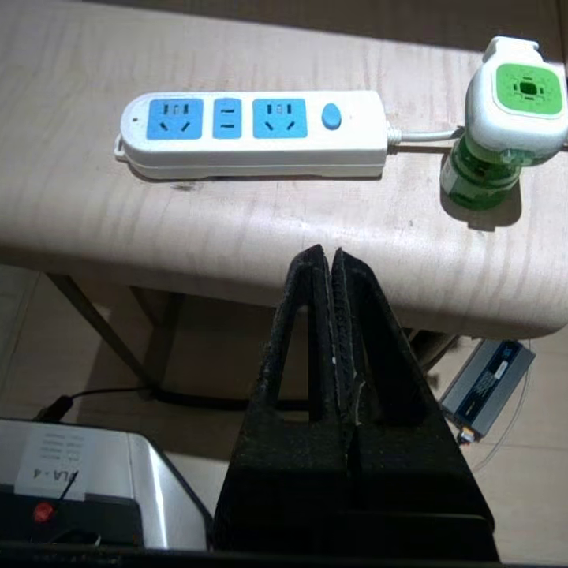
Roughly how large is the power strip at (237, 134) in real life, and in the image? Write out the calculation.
Actual size ~ 17.3 cm
Edge pixels: (118, 136), (387, 133)
Apparent size = sqrt((387 - 118)**2 + (136 - 133)**2) = 269 px
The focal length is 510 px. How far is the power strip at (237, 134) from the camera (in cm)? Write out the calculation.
Depth = focal length * actual size / apparent size = 510 * 17.3 / 269 = 32.8 cm
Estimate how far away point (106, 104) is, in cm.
36.7
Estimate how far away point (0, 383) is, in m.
1.068
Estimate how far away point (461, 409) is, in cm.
103.3
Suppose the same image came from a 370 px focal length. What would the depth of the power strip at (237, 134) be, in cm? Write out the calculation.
Depth = focal length * actual size / apparent size = 370 * 17.3 / 269 = 23.8 cm
